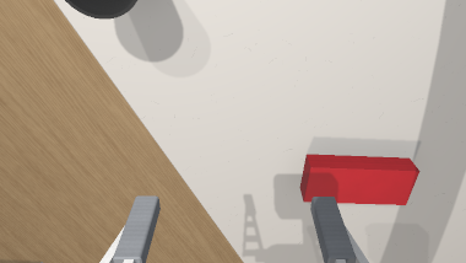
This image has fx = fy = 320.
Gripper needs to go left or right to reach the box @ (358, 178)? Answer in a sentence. Horizontally, the box @ (358, 178) is offset from the gripper to the right.
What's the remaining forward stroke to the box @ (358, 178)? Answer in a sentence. Along the gripper's pointing direction, the box @ (358, 178) lies ahead of the fingertips by 0.235 m.
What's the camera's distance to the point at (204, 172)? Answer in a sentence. Judging by eye, the point at (204, 172) is 0.465 m from the camera.
